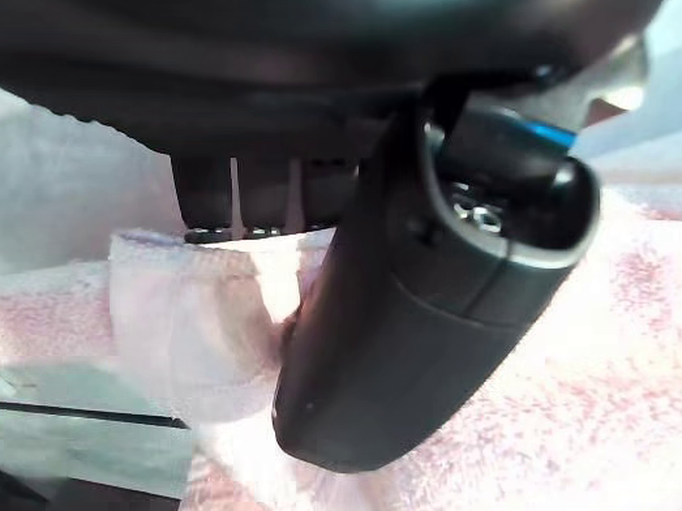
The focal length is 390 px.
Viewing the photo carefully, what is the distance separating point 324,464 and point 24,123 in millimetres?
202

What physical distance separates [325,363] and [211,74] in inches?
2.00

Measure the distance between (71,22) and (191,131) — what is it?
0.84 inches

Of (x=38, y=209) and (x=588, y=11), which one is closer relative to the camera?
(x=588, y=11)

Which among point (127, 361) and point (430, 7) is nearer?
point (430, 7)

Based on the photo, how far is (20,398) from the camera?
39.4 cm

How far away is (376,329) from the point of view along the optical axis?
0.06 meters

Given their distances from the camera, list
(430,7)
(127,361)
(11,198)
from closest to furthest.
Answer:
(430,7) < (127,361) < (11,198)

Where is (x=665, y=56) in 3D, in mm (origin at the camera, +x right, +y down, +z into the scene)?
(87, -54, 111)

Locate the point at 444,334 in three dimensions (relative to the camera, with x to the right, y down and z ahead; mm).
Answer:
(15, 11, 57)

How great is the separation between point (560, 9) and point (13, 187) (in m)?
0.26

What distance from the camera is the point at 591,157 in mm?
120

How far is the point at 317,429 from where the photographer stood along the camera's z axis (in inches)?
3.16

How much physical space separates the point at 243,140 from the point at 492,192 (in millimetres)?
39

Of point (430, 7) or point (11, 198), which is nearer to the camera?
point (430, 7)

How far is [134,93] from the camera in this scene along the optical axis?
51 mm

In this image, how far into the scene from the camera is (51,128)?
0.17 m

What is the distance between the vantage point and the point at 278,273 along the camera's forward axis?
0.345 ft

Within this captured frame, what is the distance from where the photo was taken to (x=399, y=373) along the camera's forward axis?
0.209 feet

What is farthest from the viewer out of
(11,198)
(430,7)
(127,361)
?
(11,198)

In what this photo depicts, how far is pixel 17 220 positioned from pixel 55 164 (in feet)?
0.20

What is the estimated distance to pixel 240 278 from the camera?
104mm

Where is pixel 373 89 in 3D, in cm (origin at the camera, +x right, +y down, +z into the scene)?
(0.4, -2.1, 5.0)
